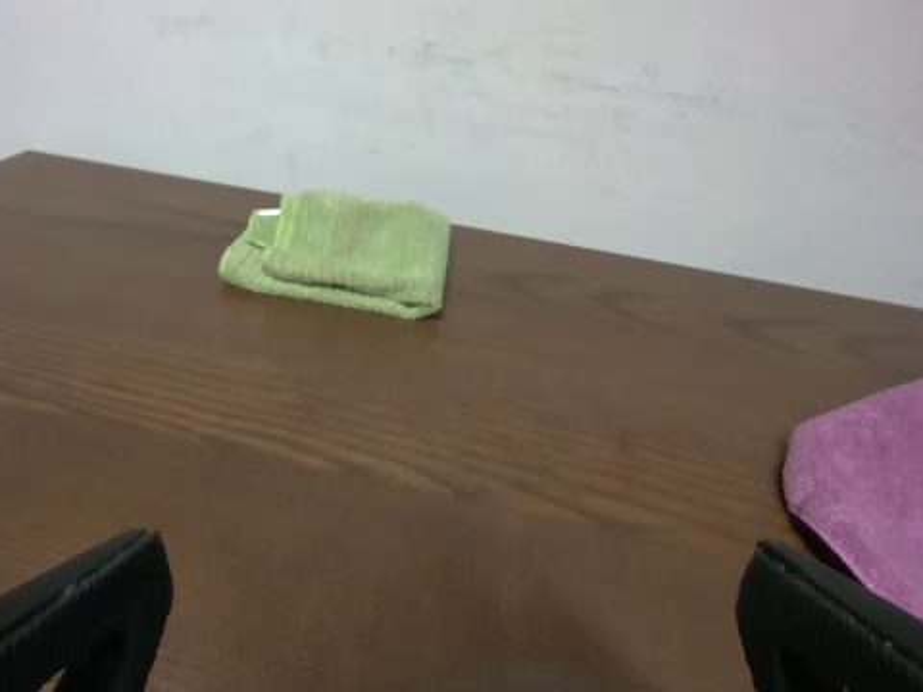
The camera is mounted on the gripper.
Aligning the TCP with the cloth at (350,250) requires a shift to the left.
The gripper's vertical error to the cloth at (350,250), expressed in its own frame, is 7.4 centimeters down.
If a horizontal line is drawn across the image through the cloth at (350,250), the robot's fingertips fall below it.
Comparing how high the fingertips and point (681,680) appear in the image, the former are higher.
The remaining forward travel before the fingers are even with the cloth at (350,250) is 39.5 centimeters.
